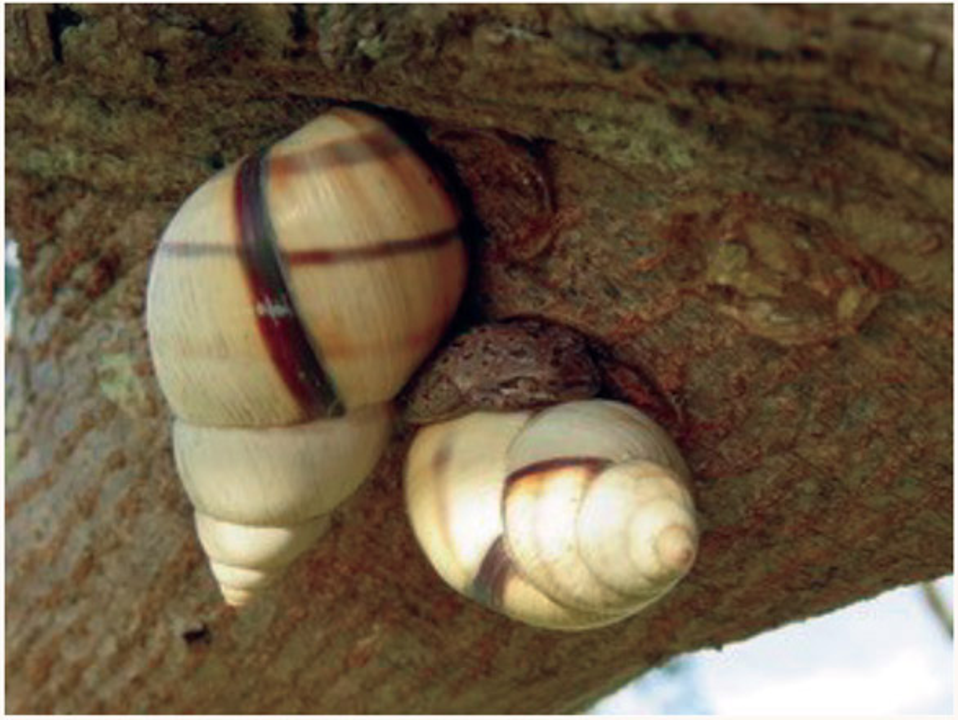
The length of the large striped snail shell @ (295, 329) is what? Report lengths in cm.
Answer:
I'd say 5.0 centimeters.
the large striped snail shell @ (295, 329), width
Report lengths in cm.
Answer:
About 2.7 centimeters across.
Need depth of the large striped snail shell @ (295, 329) from the camera. Report lengths in cm.
Answer:
21.8 centimeters from the camera.
